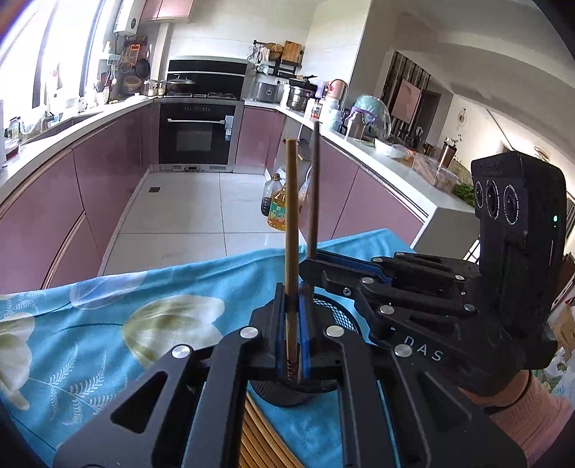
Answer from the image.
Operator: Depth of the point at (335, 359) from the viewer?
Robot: ~7.0 cm
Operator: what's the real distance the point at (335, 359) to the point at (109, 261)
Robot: ~147.2 cm
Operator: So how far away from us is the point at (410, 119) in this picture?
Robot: ~308.9 cm
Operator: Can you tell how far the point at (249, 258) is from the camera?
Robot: ~33.1 cm
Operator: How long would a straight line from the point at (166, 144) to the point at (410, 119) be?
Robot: ~374.2 cm
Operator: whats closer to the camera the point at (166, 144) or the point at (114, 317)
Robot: The point at (114, 317)
